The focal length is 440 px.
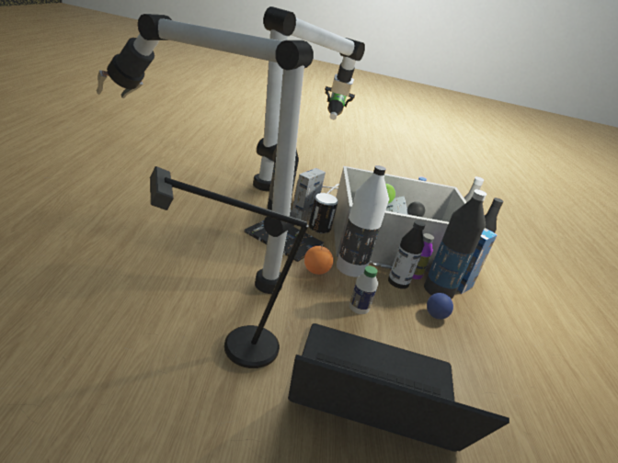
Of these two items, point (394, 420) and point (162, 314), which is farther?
point (162, 314)

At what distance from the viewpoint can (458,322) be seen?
1121mm

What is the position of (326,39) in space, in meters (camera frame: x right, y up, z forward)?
(0.060, 0.637, 1.446)

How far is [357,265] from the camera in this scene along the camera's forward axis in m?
1.194

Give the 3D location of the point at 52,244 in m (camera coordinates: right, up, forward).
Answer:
(-0.625, -0.033, 1.086)

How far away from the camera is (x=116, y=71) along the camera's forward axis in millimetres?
1042

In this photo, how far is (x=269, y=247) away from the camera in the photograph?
1029 millimetres

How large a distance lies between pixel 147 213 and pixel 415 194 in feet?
2.844

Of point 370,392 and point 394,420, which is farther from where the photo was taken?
point 394,420

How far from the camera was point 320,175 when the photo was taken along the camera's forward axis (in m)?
1.378

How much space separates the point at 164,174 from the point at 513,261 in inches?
48.42

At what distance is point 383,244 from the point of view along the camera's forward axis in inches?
49.73

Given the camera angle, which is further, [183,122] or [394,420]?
[183,122]

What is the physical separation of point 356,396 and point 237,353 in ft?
0.902

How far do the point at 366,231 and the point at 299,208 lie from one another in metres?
0.312

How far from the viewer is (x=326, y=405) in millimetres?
783

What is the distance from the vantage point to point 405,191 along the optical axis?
1496 millimetres
